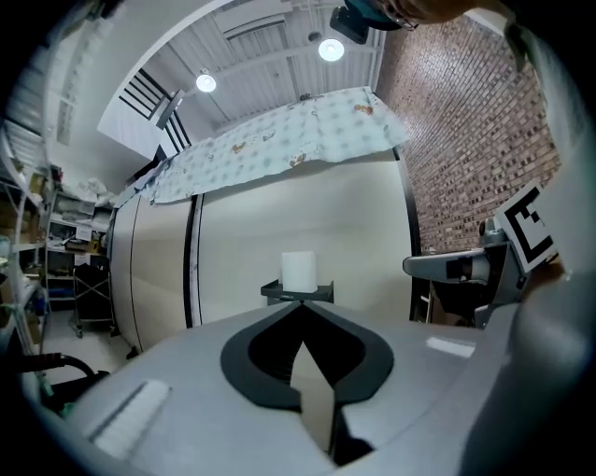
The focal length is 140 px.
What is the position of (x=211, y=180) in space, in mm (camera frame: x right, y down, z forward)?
(-410, -271, 579)

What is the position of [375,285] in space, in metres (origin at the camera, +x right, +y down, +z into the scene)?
(0.209, 0.129, 0.344)

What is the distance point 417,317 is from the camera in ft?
0.95

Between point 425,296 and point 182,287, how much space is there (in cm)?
98.0

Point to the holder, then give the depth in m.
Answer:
(298, 293), 0.315 m

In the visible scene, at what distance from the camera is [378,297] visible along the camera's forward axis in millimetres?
337

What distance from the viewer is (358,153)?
1.226 ft

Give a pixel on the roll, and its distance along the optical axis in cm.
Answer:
(300, 272), 33.9 cm

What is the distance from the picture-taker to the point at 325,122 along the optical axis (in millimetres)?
434

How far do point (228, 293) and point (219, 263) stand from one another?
134mm

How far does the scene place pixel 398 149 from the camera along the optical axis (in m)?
0.34

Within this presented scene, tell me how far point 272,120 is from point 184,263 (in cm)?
81.0

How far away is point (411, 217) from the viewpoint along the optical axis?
32.4cm

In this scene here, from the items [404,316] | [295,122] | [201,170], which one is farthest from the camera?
[201,170]

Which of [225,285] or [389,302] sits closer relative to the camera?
[389,302]

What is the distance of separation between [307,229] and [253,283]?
0.911 feet

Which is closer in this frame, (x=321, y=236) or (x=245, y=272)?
(x=321, y=236)

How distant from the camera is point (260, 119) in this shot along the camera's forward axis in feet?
1.85

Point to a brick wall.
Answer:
[467, 130]

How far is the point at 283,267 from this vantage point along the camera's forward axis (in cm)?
35.4
